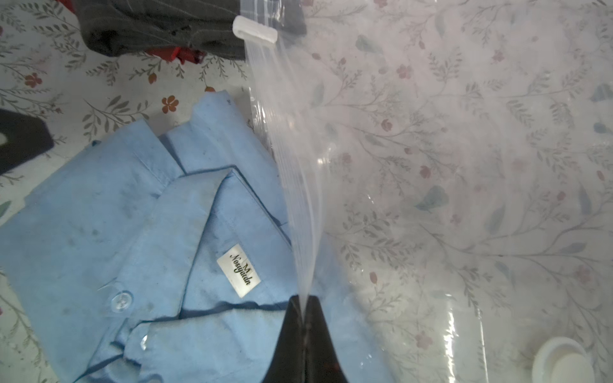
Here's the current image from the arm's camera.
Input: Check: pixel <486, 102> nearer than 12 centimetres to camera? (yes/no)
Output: No.
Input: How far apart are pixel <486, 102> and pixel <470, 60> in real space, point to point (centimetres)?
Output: 4.7 centimetres.
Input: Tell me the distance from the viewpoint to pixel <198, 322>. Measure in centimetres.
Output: 14.9 centimetres.
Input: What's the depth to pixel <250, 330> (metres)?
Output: 0.151 metres.
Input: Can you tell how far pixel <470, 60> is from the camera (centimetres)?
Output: 23.2 centimetres.
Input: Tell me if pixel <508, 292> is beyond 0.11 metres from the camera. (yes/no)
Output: Yes.
